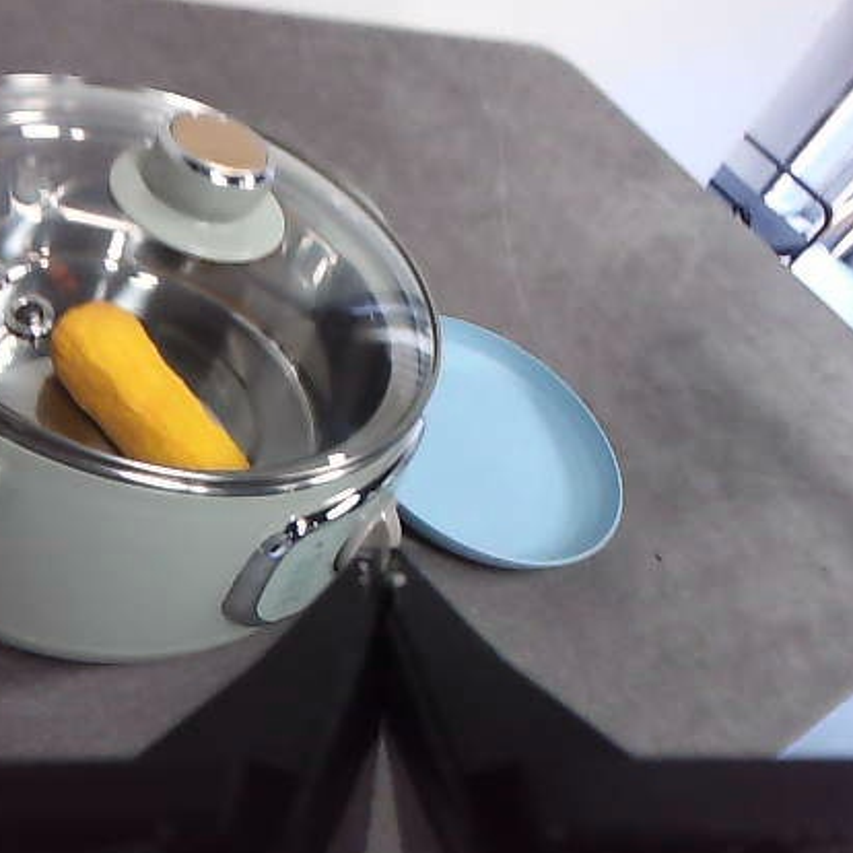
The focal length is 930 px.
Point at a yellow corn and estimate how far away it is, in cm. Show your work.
Pixel: (110, 367)
Edges: (103, 432), (176, 375)
Apparent size = sqrt((176 - 103)^2 + (432 - 375)^2) = 93 px
Real size ≈ 3.9 cm
Distance from the camera = focal length * real size / apparent size = 930 * 3.9 / 93 = 39.0 cm
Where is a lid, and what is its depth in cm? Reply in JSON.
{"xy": [19, 198], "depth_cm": 41.6}
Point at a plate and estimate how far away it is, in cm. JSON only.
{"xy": [514, 472], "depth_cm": 58.2}
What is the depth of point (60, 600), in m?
0.339
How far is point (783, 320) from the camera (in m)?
0.911
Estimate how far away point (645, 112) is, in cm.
144.0
